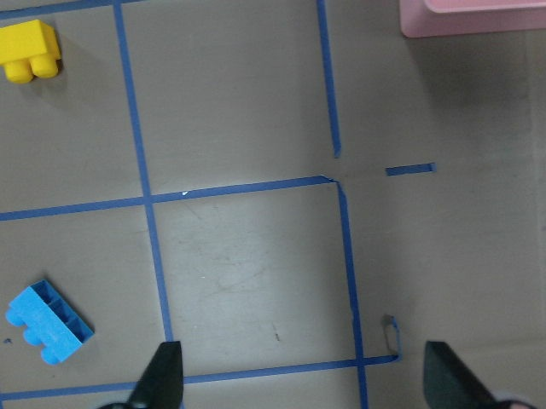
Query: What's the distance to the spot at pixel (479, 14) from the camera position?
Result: 38.2 centimeters.
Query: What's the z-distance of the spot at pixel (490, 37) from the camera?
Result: 46.8 centimeters.
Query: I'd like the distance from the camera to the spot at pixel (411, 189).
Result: 48.7 centimeters.
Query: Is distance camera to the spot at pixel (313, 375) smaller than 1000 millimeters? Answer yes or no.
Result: Yes.
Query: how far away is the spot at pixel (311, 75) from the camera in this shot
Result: 47.5 centimeters.
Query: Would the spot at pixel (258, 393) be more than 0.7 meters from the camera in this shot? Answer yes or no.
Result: No.
